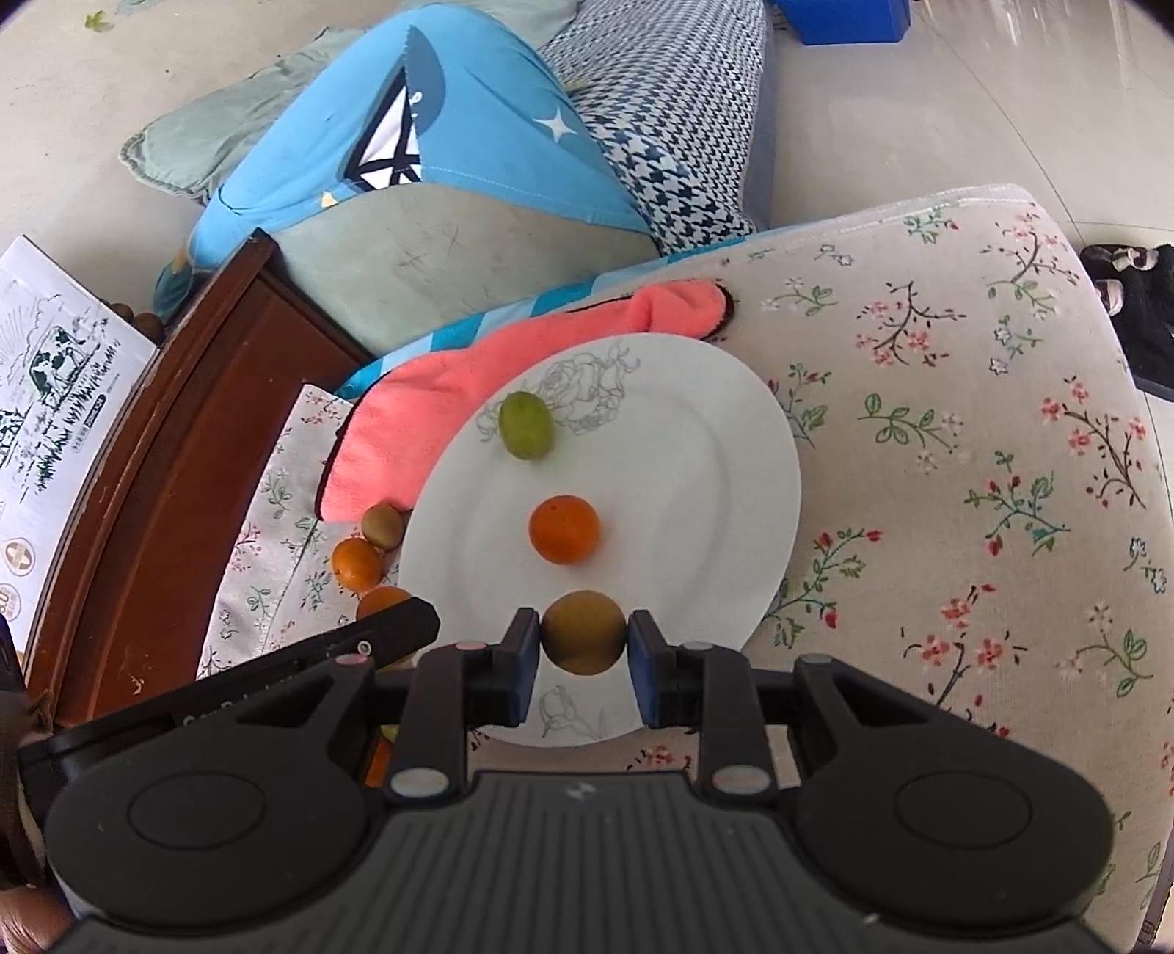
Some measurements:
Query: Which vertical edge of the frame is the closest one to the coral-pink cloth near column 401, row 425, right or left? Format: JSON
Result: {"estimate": "left"}
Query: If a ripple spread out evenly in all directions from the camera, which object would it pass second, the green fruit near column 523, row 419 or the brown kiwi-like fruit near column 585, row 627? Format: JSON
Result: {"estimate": "the green fruit"}
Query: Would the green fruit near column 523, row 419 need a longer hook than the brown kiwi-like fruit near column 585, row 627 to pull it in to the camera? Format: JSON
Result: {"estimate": "yes"}
